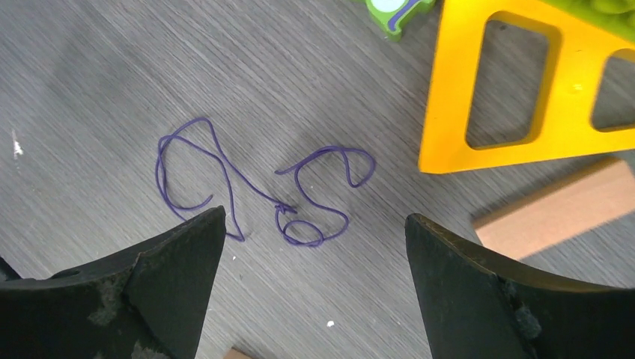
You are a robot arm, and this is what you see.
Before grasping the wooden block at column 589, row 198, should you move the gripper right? yes
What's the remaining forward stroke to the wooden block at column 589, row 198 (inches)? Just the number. 0.5
